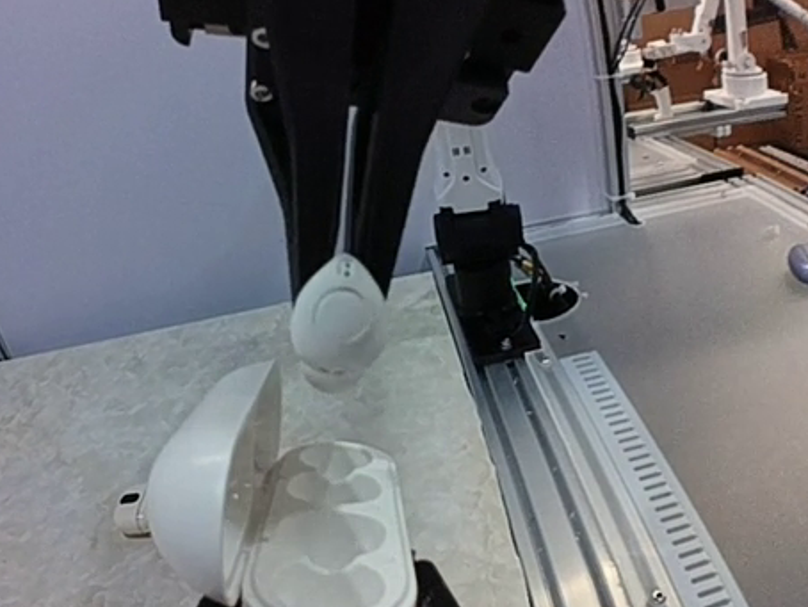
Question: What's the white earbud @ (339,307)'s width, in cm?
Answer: About 1.8cm across.

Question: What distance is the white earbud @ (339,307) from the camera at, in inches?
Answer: Somewhere near 3.8in.

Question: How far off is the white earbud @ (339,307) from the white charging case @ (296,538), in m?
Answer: It's about 0.036m.

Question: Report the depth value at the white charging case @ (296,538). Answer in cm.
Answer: The camera is 8.3cm from the white charging case @ (296,538).

